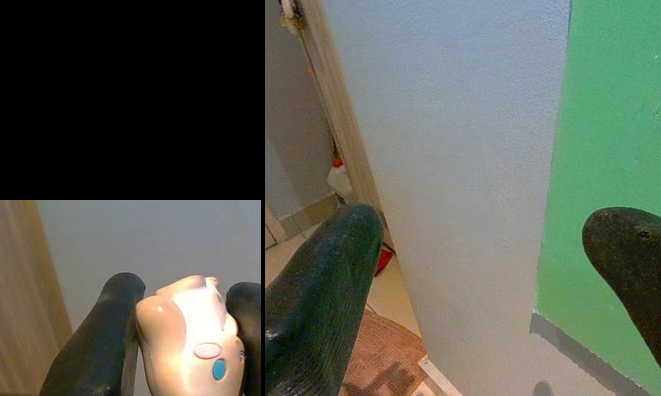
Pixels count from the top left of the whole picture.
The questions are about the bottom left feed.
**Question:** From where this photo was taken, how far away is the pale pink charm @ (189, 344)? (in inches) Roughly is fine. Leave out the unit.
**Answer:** 3

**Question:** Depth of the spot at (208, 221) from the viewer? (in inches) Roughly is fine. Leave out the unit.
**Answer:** 11

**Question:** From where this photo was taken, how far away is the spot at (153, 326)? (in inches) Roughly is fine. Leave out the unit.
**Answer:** 3

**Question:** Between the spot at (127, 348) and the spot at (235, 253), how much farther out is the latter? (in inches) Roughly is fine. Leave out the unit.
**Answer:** 9

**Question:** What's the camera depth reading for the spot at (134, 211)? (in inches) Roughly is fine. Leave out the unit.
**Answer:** 11

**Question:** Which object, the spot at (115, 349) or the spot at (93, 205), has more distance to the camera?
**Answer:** spot at (93, 205)

